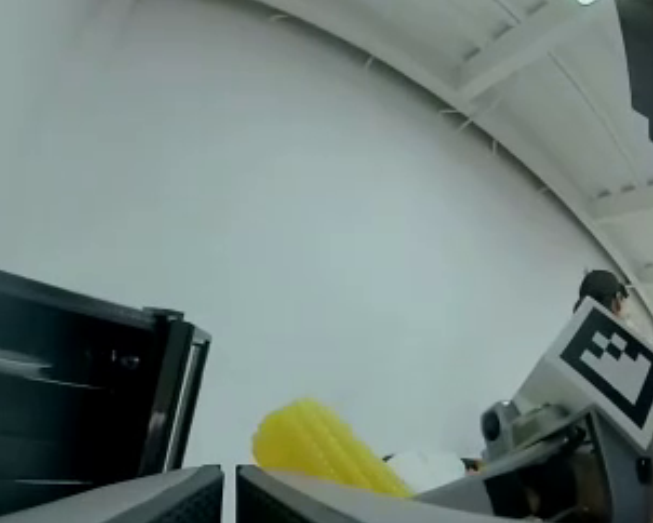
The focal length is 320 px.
**how far away is point (x=299, y=83) from the camera in this shot
Answer in a sentence.**
In this image, the depth of point (x=299, y=83) is roughly 163 cm.

**Calculate the distance from point (x=102, y=55) to point (x=299, y=83). Answer in a sentence.**
The segment joining point (x=102, y=55) and point (x=299, y=83) has a length of 96 cm.

**From where this photo was taken, how far away is point (x=509, y=230)? Answer in a sentence.**
Seen from the camera, point (x=509, y=230) lies at a depth of 232 cm.

**How far back from the lens is point (x=193, y=65)? Answer in a sentence.**
Seen from the camera, point (x=193, y=65) lies at a depth of 135 cm.

**Would point (x=427, y=70) be more than 340 cm from the camera in this shot? Return a boolean.**
False

**Does point (x=102, y=55) lie beyond 60 cm of the camera? Return a boolean.**
True

**Give me the direct distance from point (x=427, y=70) to point (x=509, y=230). Tell me briefly.**
The distance of point (x=427, y=70) from point (x=509, y=230) is about 119 cm.

